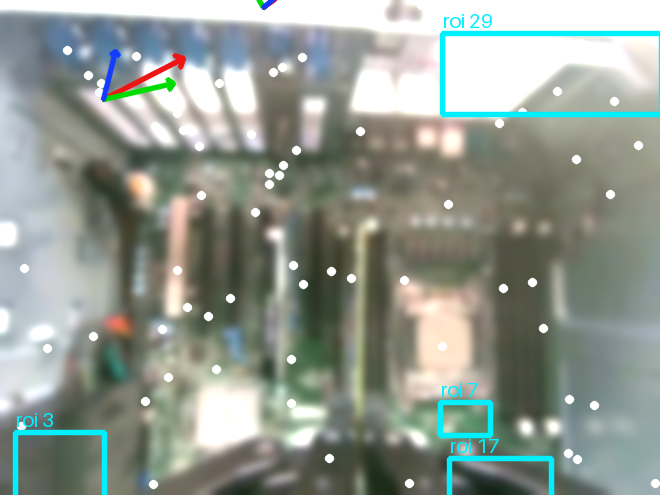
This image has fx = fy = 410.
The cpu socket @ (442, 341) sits 305 millimetres from the camera.
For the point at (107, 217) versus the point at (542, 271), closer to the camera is the point at (107, 217).
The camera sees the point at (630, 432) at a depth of 247 millimetres.
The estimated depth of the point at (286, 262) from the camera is 242 millimetres.
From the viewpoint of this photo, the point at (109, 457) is 224 millimetres away.
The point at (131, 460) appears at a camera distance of 252 millimetres.
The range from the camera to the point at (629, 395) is 248 millimetres.
